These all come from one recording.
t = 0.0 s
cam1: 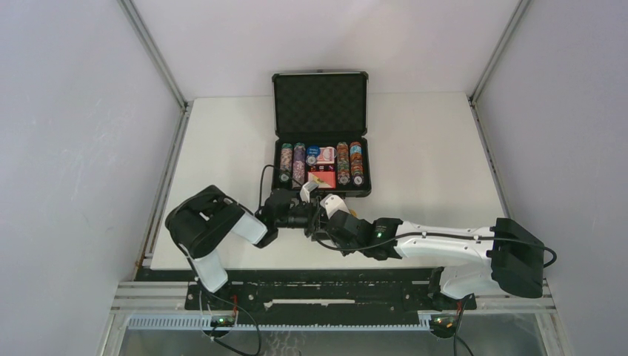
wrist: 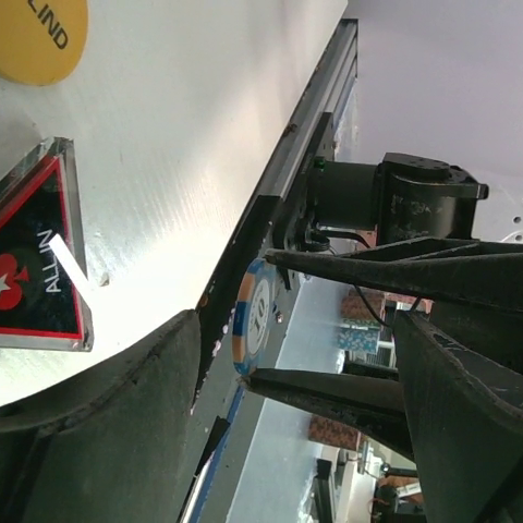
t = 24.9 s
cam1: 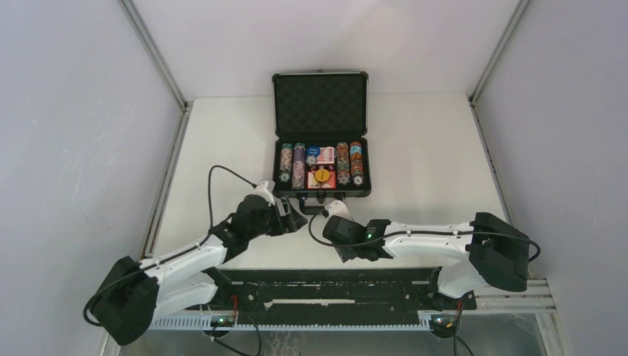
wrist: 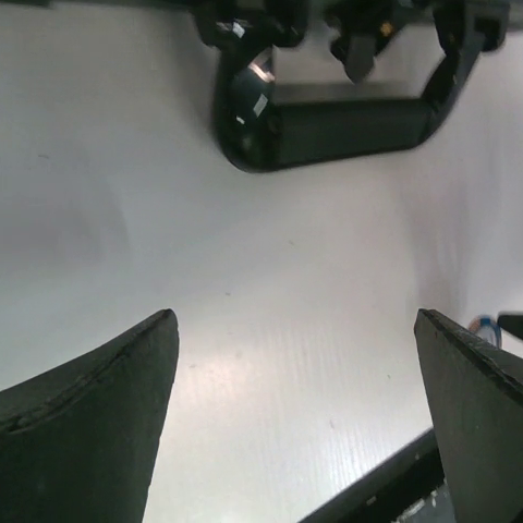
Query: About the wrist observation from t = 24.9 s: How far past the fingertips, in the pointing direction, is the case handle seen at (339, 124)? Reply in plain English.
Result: 0.086 metres more.
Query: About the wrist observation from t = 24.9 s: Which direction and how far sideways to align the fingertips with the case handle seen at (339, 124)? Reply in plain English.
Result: Best guess: 0.017 metres right.
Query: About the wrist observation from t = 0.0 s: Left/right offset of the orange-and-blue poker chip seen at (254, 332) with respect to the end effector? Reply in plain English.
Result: Best guess: 0.014 metres left.
